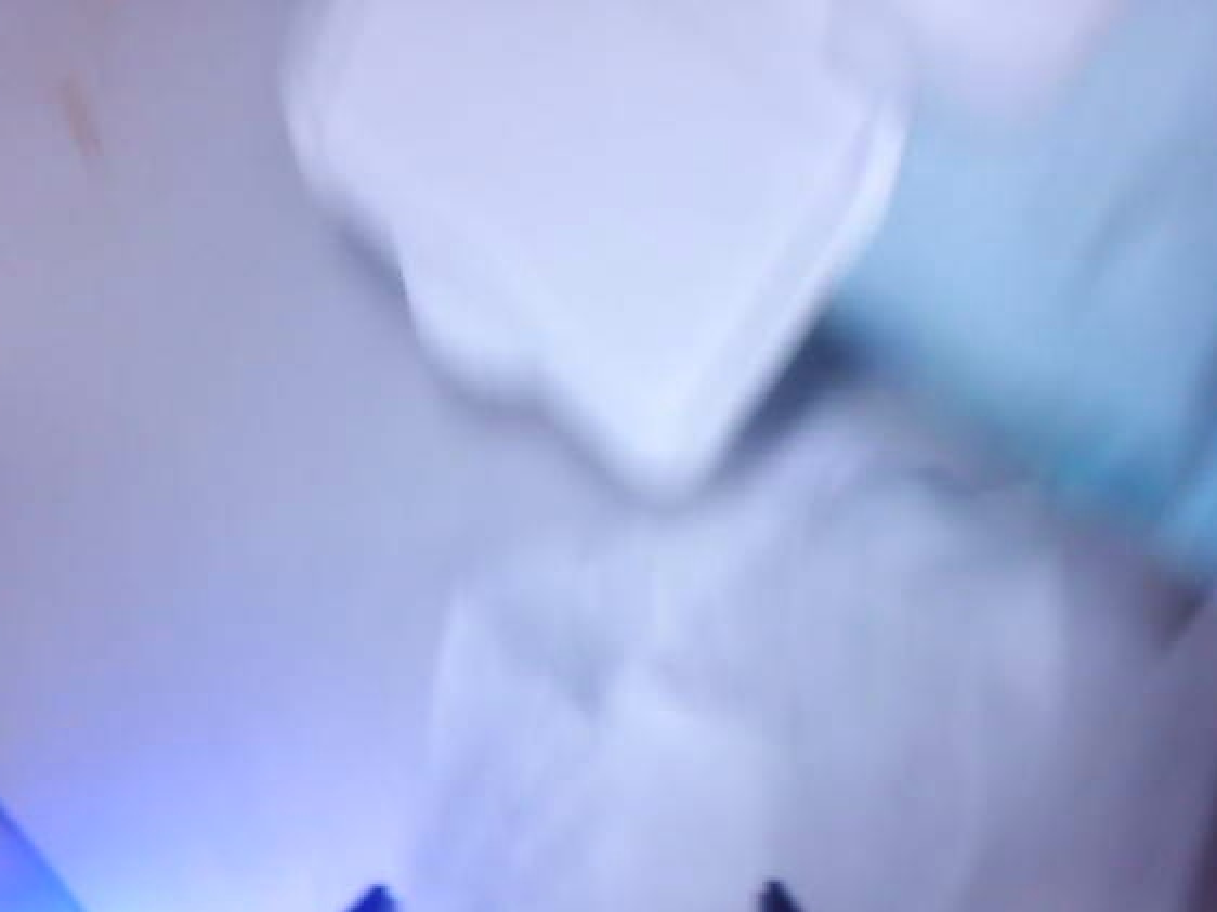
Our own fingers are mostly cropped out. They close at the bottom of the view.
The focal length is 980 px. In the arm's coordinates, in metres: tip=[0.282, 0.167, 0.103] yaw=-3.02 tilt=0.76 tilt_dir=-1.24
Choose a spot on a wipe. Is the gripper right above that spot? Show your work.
Wipe: at (681, 715)
Where the gripper would land: (709, 814)
Gap right in the image ≈ -0.005 m
Gap up in the image ≈ 0.017 m
Image right, in the arm's axes = (cos(yaw), sin(yaw)) = (cos(-3.02), sin(-3.02)) = (-0.993, -0.121)
Image up, in the arm's axes = (-sin(yaw), cos(yaw)) = (0.121, -0.993)
Move = gap right * image right + gap up * image up = -0.005 * (-0.993, -0.121) + 0.017 * (0.121, -0.993) = (0.007, -0.016) m
Target = tip + move = (0.282, 0.167) + (0.007, -0.016) = (0.289, 0.151) m
Distance to move = sqrt(0.007^2 + (-0.016)^2) = 0.017 m
Lined up (within 0.02 m)? 0.017 < 0.02, so yes
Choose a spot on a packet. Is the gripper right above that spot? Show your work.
Packet: at (1094, 323)
Where the gripper would land: (709, 814)
Gap right in the image ≈ 0.057 m
Gap up in the image ≈ 0.069 m
Image right, in the arm's axes = (cos(yaw), sin(yaw)) = (cos(-3.02), sin(-3.02)) = (-0.993, -0.121)
Image up, in the arm's axes = (-sin(yaw), cos(yaw)) = (0.121, -0.993)
Move = gap right * image right + gap up * image up = 0.057 * (-0.993, -0.121) + 0.069 * (0.121, -0.993) = (-0.048, -0.075) m
Target = tip + move = (0.282, 0.167) + (-0.048, -0.075) = (0.234, 0.092) m
Distance to move = sqrt((-0.048)^2 + (-0.075)^2) = 0.089 m
Lined up (within 0.02 m)? 0.089 >= 0.02, so no
